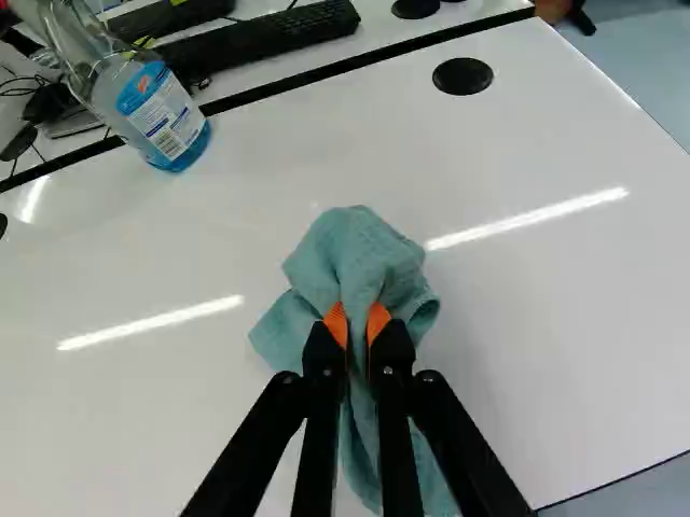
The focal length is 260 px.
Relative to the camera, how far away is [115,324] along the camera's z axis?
30.5 cm

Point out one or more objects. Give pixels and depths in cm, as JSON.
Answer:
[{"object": "towel", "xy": [356, 253], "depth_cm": 15.7}, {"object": "spray bottle", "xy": [163, 113], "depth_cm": 33.5}, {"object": "white tabletop", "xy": [561, 312], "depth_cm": 24.8}]

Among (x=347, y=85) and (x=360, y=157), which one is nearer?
(x=360, y=157)

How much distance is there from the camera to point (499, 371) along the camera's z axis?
0.236 m

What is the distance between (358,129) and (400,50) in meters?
0.201

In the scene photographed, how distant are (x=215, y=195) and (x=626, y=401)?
50.9cm

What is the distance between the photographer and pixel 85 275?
338 mm

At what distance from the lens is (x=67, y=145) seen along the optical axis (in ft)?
1.456

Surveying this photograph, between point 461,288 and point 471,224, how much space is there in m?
0.080

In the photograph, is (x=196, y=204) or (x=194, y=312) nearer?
(x=194, y=312)

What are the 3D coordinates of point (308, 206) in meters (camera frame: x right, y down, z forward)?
(-0.061, -0.081, 0.337)

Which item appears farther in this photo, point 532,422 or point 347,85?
point 347,85

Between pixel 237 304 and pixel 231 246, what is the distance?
8.0 cm

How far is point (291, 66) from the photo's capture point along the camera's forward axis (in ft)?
1.498

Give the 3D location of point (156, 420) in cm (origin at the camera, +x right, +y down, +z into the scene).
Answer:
(-20.2, 15.6, 25.6)

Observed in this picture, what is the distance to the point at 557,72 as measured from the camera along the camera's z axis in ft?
1.223

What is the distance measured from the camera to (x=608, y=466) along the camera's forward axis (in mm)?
198

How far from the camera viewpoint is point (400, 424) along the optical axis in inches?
3.95
